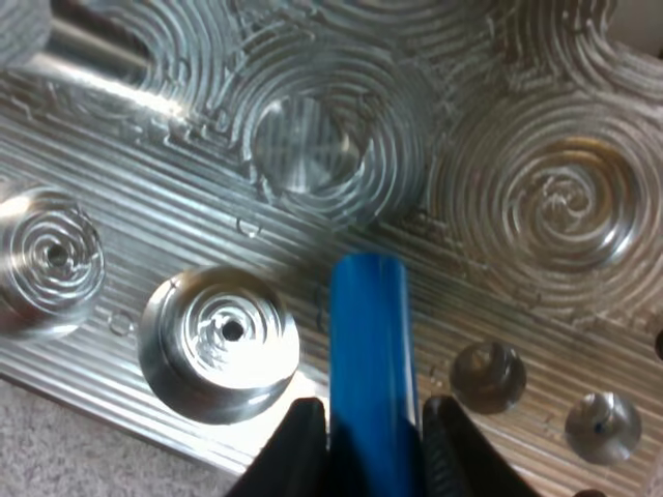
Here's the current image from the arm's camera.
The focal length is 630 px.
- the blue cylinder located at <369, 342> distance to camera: 4.2 inches
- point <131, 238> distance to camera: 6.1 inches
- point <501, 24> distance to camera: 5.7 inches
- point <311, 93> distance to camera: 5.8 inches
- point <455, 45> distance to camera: 5.7 inches
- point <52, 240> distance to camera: 6.2 inches
